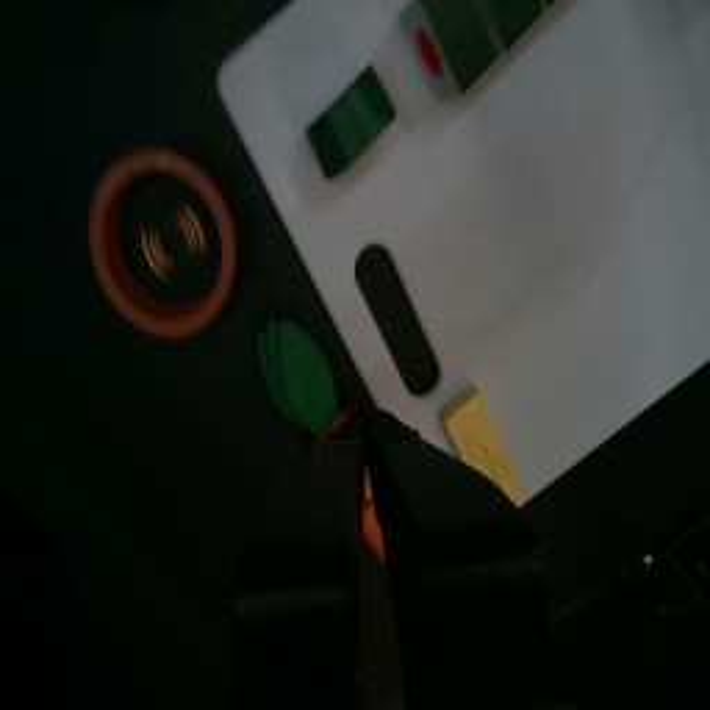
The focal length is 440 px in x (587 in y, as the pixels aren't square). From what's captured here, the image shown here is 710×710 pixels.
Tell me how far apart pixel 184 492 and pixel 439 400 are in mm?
167

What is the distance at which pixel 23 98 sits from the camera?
0.209 meters

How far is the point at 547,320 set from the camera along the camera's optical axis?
10.25 inches

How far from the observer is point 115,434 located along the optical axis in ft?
0.863

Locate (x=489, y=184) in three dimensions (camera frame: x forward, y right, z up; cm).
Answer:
(23.4, 7.2, 7.1)

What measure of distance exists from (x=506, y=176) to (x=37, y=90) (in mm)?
238

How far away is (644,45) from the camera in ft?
0.717

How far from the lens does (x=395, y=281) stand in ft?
0.809

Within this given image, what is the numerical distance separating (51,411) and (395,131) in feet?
0.764

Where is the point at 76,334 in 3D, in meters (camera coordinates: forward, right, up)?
(0.244, -0.159, 0.010)

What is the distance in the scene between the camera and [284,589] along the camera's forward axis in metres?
0.070

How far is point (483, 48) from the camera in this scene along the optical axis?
0.199 metres

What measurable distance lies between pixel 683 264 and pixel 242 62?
0.261 m

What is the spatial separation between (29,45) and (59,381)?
0.431ft

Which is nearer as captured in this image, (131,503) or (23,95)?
(23,95)

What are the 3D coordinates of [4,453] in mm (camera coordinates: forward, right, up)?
(262, -215, -44)

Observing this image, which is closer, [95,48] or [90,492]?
[95,48]

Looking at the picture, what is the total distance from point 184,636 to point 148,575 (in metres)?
0.046

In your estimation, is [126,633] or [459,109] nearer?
[459,109]

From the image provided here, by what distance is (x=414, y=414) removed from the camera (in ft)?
0.887

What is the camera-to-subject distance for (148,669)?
319 millimetres
